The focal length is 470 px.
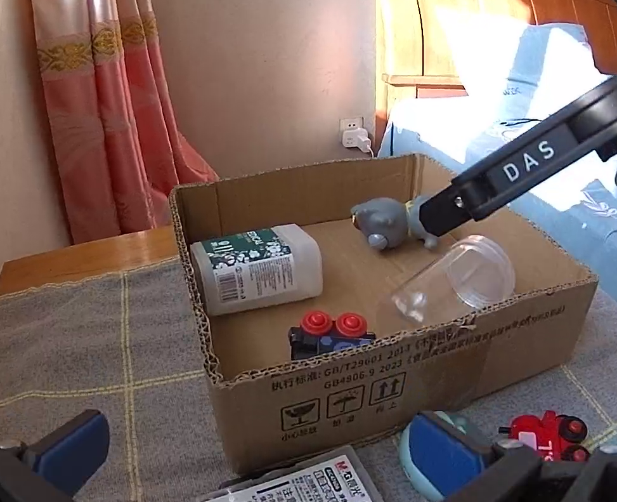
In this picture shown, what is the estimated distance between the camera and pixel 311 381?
0.701 ft

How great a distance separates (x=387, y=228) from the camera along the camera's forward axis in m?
0.391

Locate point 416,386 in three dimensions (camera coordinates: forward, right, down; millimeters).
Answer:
(246, 60, 72)

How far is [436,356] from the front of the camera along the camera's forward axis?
0.783 feet

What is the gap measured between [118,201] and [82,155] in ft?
0.411

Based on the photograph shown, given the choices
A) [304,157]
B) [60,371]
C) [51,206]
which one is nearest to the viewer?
[60,371]

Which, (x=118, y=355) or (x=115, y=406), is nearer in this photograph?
(x=115, y=406)

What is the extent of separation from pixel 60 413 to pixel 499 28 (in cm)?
159.5

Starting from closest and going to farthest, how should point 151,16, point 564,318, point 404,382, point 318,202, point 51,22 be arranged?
1. point 404,382
2. point 564,318
3. point 318,202
4. point 51,22
5. point 151,16

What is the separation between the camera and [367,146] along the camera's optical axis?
1.589m

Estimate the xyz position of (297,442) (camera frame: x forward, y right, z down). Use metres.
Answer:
(0.235, -0.005, 0.100)

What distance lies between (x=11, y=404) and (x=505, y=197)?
1.041ft

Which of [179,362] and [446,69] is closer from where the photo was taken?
[179,362]

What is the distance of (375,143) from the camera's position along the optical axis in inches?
60.42

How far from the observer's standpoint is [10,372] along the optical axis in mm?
293

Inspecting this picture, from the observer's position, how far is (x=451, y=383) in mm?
258

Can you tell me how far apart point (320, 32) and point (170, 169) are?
70.0cm

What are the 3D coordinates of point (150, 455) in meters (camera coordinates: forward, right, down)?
(0.248, -0.092, 0.119)

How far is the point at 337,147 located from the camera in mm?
1632

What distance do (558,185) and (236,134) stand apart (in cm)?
97.5

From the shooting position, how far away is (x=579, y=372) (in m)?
0.303

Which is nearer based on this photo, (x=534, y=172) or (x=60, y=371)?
(x=534, y=172)

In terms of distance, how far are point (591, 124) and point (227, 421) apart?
198 mm
